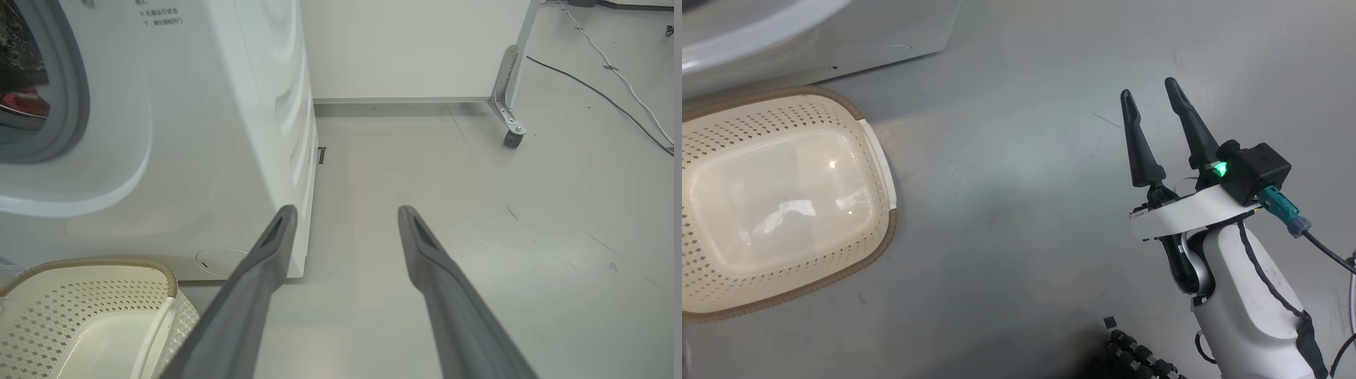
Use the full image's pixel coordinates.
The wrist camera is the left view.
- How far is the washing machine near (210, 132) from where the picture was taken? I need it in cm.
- Depth: 23.1 centimeters.
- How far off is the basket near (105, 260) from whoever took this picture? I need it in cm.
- Maybe 35.8 centimeters.
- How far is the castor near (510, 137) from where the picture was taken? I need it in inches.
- About 27.8 inches.
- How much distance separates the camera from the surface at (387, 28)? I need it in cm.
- The depth is 66.9 centimeters.
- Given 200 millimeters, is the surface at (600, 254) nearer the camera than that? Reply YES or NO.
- NO
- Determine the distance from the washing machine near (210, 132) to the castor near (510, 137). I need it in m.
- ~0.767 meters
